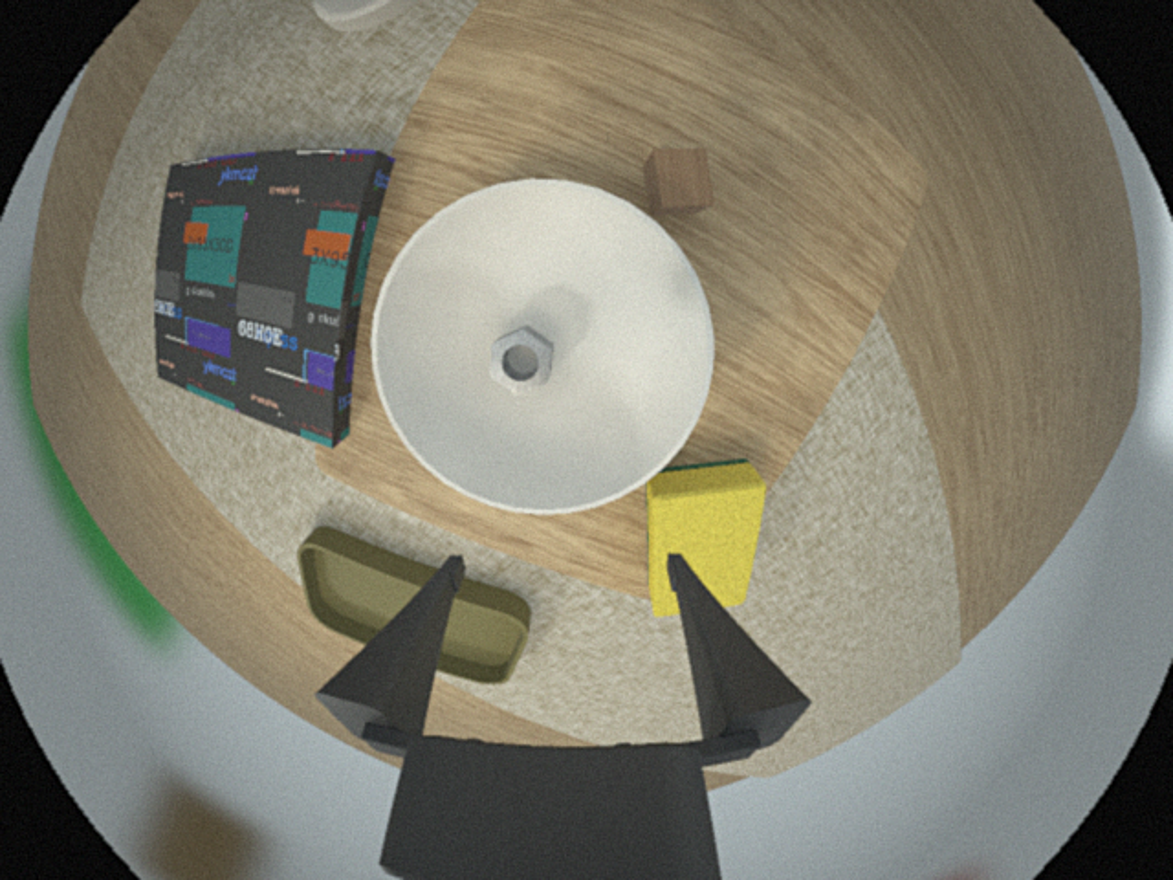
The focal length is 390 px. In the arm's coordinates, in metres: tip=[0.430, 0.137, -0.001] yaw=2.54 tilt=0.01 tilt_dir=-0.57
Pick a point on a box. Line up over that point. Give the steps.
Box: pixel (268, 281)
Spot straight below the gripper: (570, 474)
Gap right in the image ≈ -0.186 m
Gap up in the image ≈ 0.132 m
Image right, in the arm's axes = (cos(yaw), sin(yaw)) = (cos(2.54), sin(2.54)) = (-0.824, 0.566)
Image up, in the arm's axes = (-sin(yaw), cos(yaw)) = (-0.566, -0.824)
Move = gap right × image right + gap up × image up = -0.186 × (-0.824, 0.566) + 0.132 × (-0.566, -0.824) = (0.079, -0.214) m
Goal = tip + move = (0.430, 0.137) + (0.079, -0.214) = (0.509, -0.077) m
Length of the move = √(0.079² + (-0.214)²) = 0.228 m
Already lined up (within 0.02 m)? 0.228 ≥ 0.02, so no
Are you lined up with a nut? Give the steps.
Nut: pixel (514, 376)
Spot straight below the gripper: (570, 474)
Gap right in the image ≈ -0.029 m
Gap up in the image ≈ 0.055 m
Image right, in the arm's axes = (cos(yaw), sin(yaw)) = (cos(2.54), sin(2.54)) = (-0.824, 0.566)
Image up, in the arm's axes = (-sin(yaw), cos(yaw)) = (-0.566, -0.824)
Move = gap right × image right + gap up × image up = -0.029 × (-0.824, 0.566) + 0.055 × (-0.566, -0.824) = (-0.007, -0.062) m
Goal = tip + move = (0.430, 0.137) + (-0.007, -0.062) = (0.423, 0.075) m
Length of the move = √((-0.007)² + (-0.062)²) = 0.062 m
Lined up (within 0.02 m)? 0.062 ≥ 0.02, so no
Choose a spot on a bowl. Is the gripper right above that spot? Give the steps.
Bowl: pixel (592, 319)
Spot straight below the gripper: (570, 474)
Gap right in the image ≈ 0.015 m
Gap up in the image ≈ 0.084 m
Image right, in the arm's axes = (cos(yaw), sin(yaw)) = (cos(2.54), sin(2.54)) = (-0.824, 0.566)
Image up, in the arm's axes = (-sin(yaw), cos(yaw)) = (-0.566, -0.824)
Move = gap right × image right + gap up × image up = 0.015 × (-0.824, 0.566) + 0.084 × (-0.566, -0.824) = (-0.060, -0.061) m
Goal = tip + move = (0.430, 0.137) + (-0.060, -0.061) = (0.370, 0.076) m
Length of the move = √((-0.060)² + (-0.061)²) = 0.086 m
Lined up (within 0.02 m)? 0.086 ≥ 0.02, so no
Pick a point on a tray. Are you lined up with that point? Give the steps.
Tray: pixel (378, 598)
Spot straight below the gripper: (570, 474)
Gap right in the image ≈ -0.189 m
Gap up in the image ≈ -0.151 m
Image right, in the arm's axes = (cos(yaw), sin(yaw)) = (cos(2.54), sin(2.54)) = (-0.824, 0.566)
Image up, in the arm's axes = (-sin(yaw), cos(yaw)) = (-0.566, -0.824)
Move = gap right × image right + gap up × image up = -0.189 × (-0.824, 0.566) + (-0.151) × (-0.566, -0.824) = (0.241, 0.017) m
Goal = tip + move = (0.430, 0.137) + (0.241, 0.017) = (0.671, 0.154) m
Length of the move = √(0.241² + 0.017²) = 0.242 m
Lined up (within 0.02 m)? 0.242 ≥ 0.02, so no
